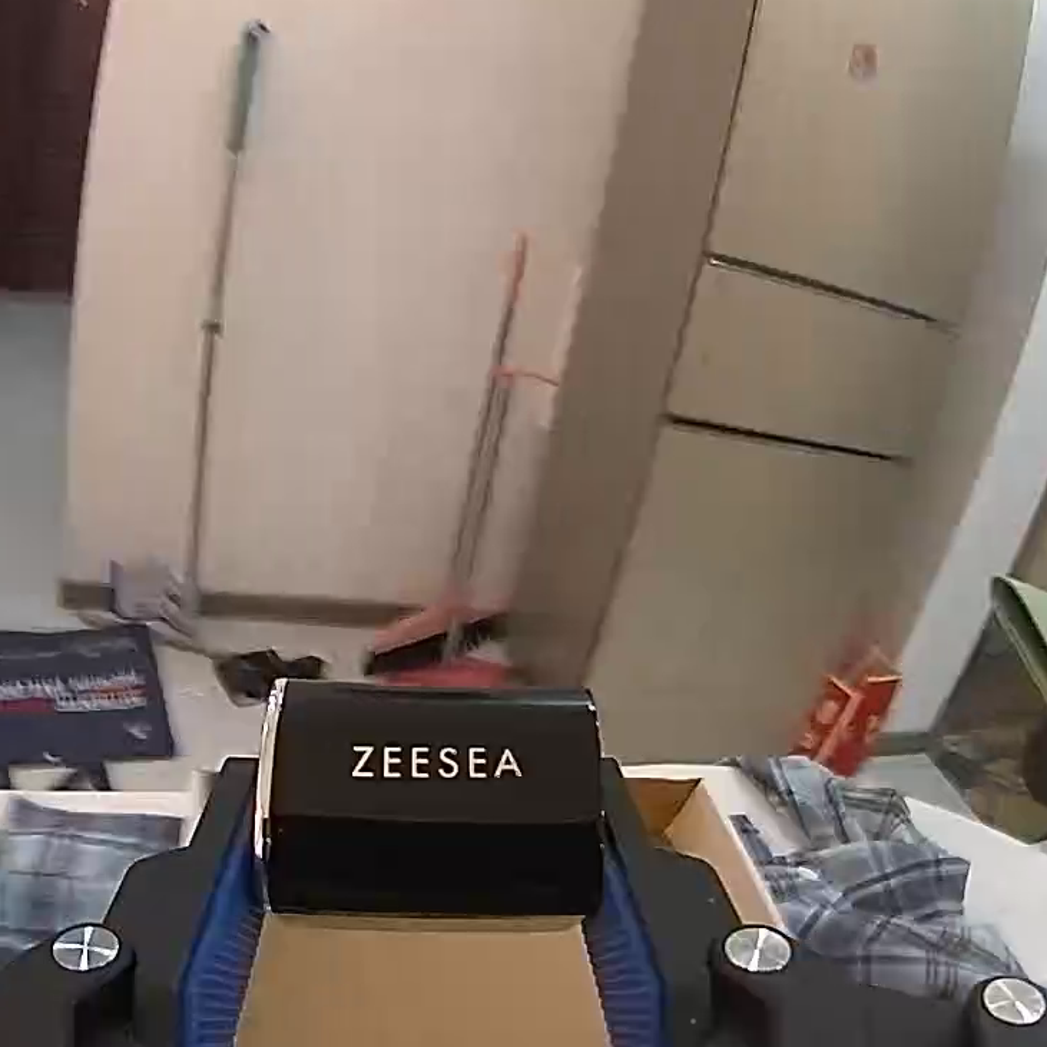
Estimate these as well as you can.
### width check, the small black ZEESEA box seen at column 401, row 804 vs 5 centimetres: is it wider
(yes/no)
No

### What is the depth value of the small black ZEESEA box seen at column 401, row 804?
Somewhere near 10 centimetres.

